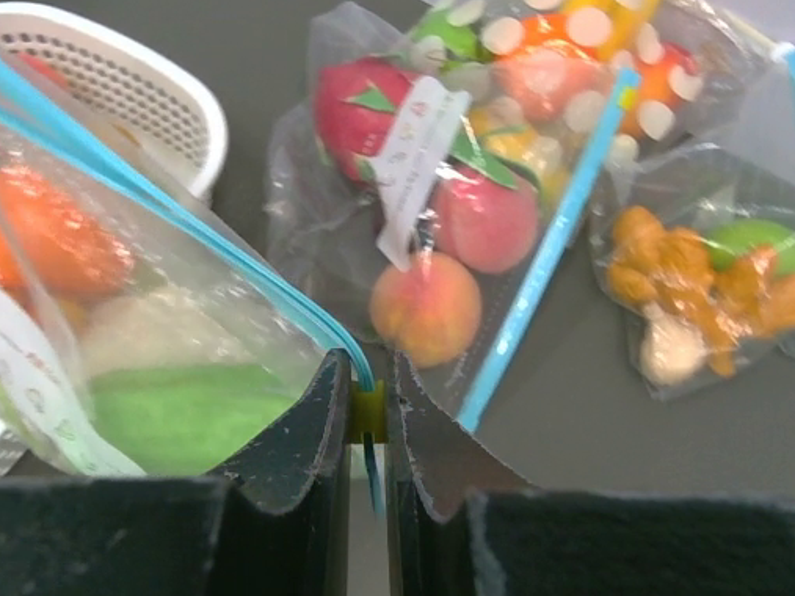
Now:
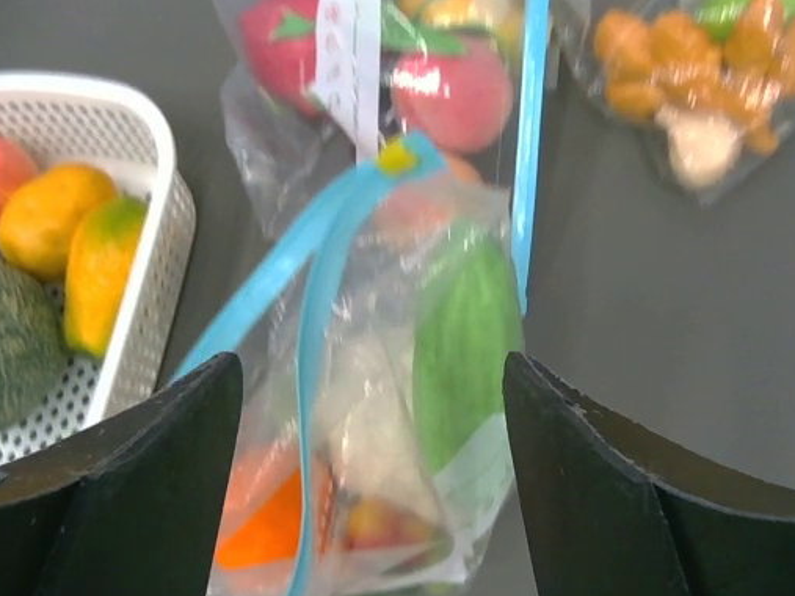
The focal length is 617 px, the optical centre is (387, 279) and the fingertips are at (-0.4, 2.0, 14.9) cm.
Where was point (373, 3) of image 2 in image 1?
[455, 116]
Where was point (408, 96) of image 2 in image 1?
[451, 203]
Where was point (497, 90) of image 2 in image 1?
[527, 229]
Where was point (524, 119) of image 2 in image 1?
[537, 264]
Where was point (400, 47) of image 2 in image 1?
[461, 159]
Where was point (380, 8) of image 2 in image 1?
[458, 121]
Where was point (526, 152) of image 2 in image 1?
[528, 292]
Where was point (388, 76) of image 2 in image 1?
[441, 178]
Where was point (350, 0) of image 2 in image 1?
[437, 105]
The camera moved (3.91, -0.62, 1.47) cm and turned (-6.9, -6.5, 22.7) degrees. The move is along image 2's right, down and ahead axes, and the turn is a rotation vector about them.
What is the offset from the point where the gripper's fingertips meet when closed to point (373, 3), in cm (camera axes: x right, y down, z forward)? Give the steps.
Same point in image 1: (455, 116)
Lens distortion: small
Without the rotation = (455, 116) rotated by (6.9, 6.5, -22.7) degrees = (442, 4)
Disparity in x = 442 - 373 = 69 px
Pixels from centre = 442 - 387 = 55 px
Depth = (focal length * move right - pixels from centre * move ahead) / disparity = (617 * 3.91 - 55 * 1.47) / 69 = (2412.47 - 80.85) / 69 = 2331.62 / 69 = 33.8 cm
Right of the camera = (x - centre x) * depth / focal length = (373 - 387) * 33.8 / 617 = -0.8 cm
Down from the camera = (y - centre y) * depth / focal length = (3 - 279) * 33.8 / 617 = -15.1 cm
From the fingertips = (right, down, depth) - fingertips = (-0.8, -15.1, 33.8) - (-0.4, 2.0, 14.9) = (-0.4, -17.1, 18.9) cm
Is that point where the fingertips would close? no
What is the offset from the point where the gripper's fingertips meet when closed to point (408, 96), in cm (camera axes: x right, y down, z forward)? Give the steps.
Same point in image 1: (451, 203)
Lens distortion: small
Without the rotation = (451, 203) rotated by (6.9, 6.5, -22.7) degrees = (473, 92)
Disparity in x = 473 - 408 = 65 px
Pixels from centre = 473 - 387 = 86 px
Depth = (focal length * move right - pixels from centre * move ahead) / disparity = (617 * 3.91 - 86 * 1.47) / 65 = (2412.47 - 126.42) / 65 = 2286.05 / 65 = 35.2 cm
Right of the camera = (x - centre x) * depth / focal length = (408 - 387) * 35.2 / 617 = 1.2 cm
Down from the camera = (y - centre y) * depth / focal length = (96 - 279) * 35.2 / 617 = -10.4 cm
From the fingertips = (right, down, depth) - fingertips = (1.2, -10.4, 35.2) - (-0.4, 2.0, 14.9) = (1.6, -12.4, 20.3) cm
Is that point where the fingertips would close? no
